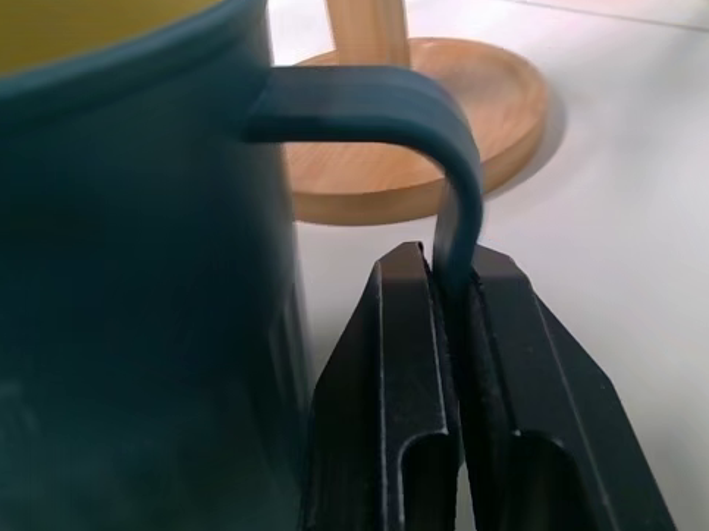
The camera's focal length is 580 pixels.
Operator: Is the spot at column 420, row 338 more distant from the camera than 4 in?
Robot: nope
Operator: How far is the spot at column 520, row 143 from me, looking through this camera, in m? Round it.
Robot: 0.20 m
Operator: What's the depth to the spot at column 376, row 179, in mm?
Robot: 200 mm
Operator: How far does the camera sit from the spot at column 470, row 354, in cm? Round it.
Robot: 7 cm
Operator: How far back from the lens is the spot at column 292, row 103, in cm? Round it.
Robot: 7 cm
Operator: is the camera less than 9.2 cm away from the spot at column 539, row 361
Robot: yep
